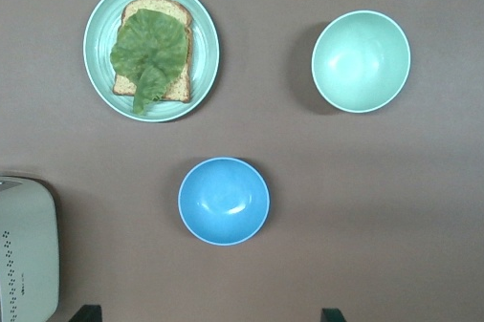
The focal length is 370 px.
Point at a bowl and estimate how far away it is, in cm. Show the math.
Location: (361, 59)
Opposite edges: (361, 10), (361, 112)
Apparent size = 112 − 10 = 102 px
Actual size ≈ 13.6 cm
Depth = focal length × actual size / apparent size = 370 × 13.6 / 102 = 49.3 cm
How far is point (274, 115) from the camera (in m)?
0.58
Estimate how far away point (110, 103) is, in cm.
55.6
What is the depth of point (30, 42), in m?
0.56
